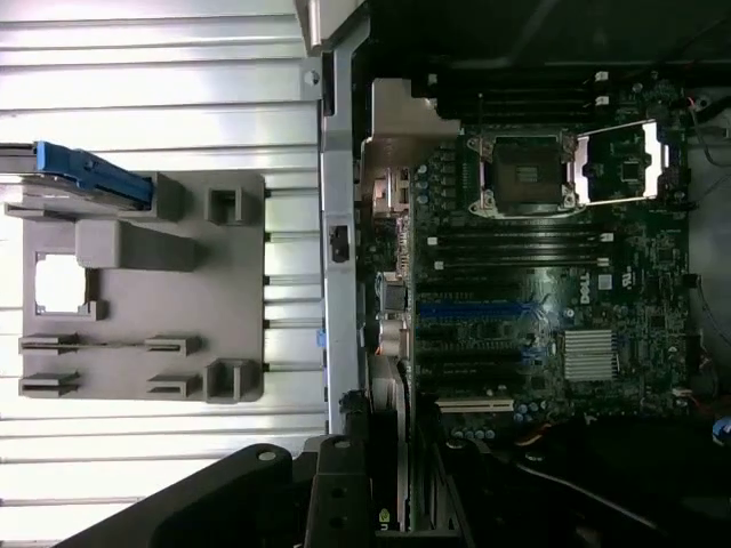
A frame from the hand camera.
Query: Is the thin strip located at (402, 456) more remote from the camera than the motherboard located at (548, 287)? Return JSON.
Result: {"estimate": false}
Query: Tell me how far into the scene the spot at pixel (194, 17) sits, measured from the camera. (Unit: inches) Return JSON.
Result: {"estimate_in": 16.1}
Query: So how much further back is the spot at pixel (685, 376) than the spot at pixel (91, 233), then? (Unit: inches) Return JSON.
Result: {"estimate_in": 5.0}
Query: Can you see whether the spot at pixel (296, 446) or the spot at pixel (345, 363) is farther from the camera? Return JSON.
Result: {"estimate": "spot at pixel (296, 446)"}
